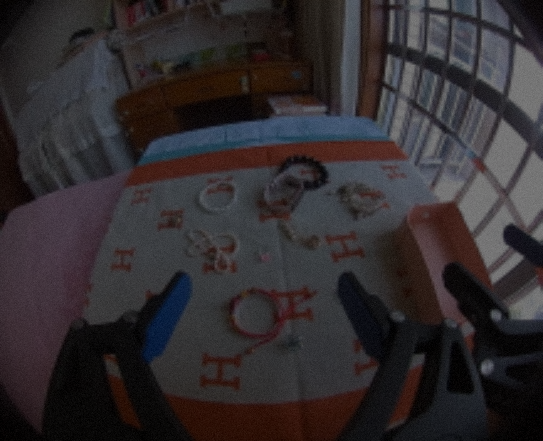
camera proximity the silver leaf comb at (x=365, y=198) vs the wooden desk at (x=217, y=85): the silver leaf comb
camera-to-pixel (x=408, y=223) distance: 22.7 centimeters
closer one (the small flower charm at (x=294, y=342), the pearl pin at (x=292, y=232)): the small flower charm
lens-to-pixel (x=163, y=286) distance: 25.1 centimeters
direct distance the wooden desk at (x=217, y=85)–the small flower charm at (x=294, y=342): 116.8 centimeters
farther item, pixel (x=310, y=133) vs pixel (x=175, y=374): pixel (x=310, y=133)
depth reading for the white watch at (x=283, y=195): 34.1 centimeters
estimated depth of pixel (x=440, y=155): 116.6 centimeters
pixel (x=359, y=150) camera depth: 41.4 centimeters
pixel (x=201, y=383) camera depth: 16.8 centimeters
